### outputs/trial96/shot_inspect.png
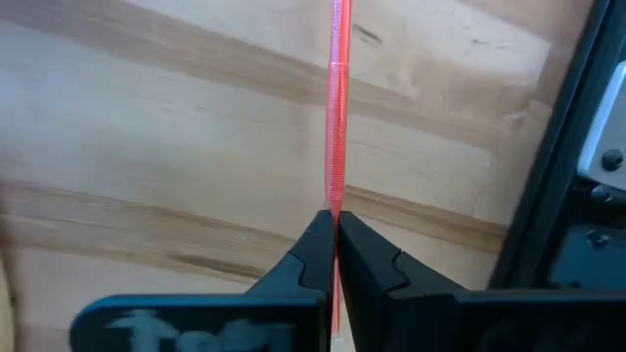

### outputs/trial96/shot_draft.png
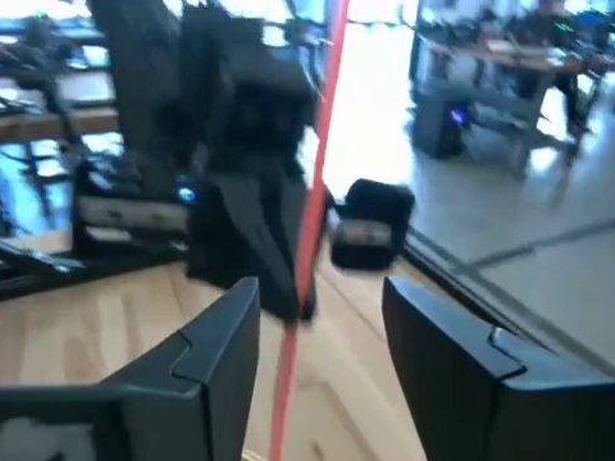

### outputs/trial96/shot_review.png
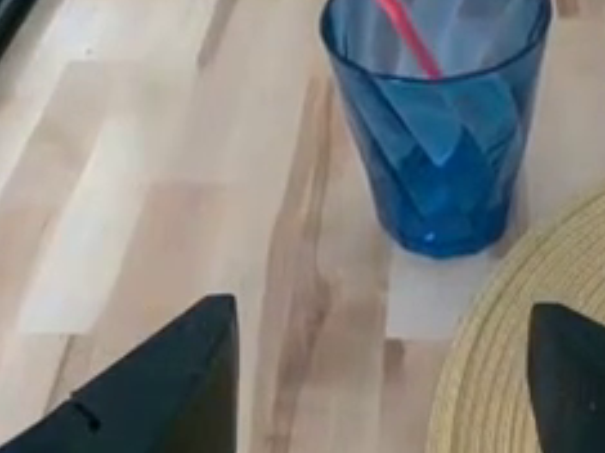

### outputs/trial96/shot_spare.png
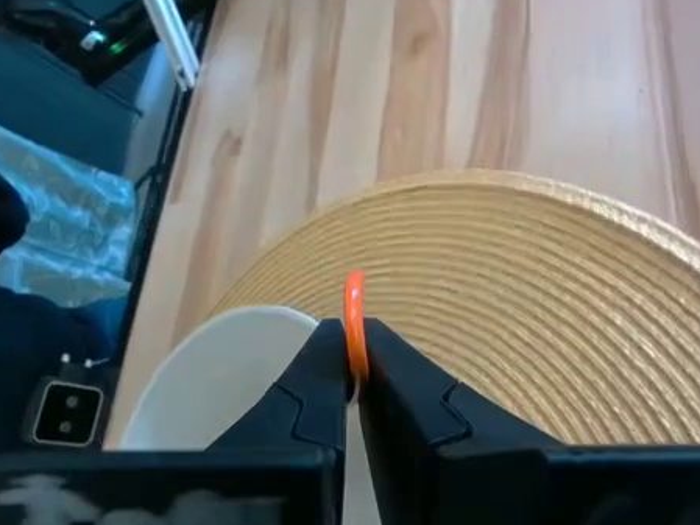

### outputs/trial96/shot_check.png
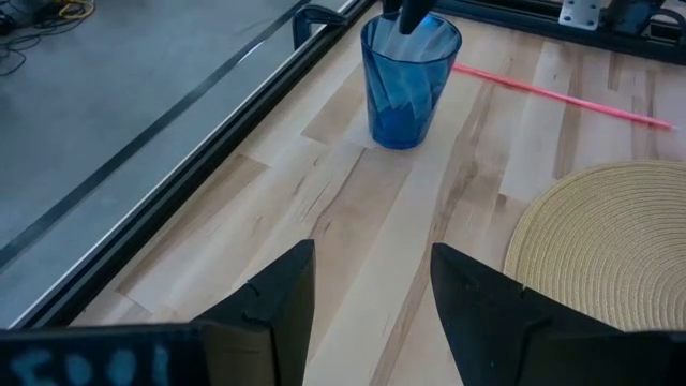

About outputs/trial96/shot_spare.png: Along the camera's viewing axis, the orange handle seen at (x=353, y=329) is 9.7 centimetres out.
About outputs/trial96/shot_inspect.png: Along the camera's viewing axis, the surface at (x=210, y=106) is 12.5 centimetres out.
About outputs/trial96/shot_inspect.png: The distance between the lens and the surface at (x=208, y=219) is 13.3 centimetres.
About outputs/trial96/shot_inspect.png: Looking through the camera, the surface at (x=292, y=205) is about 13.8 centimetres away.
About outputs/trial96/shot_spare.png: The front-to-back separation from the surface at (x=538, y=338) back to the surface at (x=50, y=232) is 181.0 centimetres.
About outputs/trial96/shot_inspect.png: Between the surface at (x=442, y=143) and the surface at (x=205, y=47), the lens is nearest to the surface at (x=205, y=47).
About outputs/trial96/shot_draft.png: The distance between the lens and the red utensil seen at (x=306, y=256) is 16.7 centimetres.
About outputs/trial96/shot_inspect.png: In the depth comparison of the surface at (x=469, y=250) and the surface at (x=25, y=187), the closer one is the surface at (x=25, y=187).
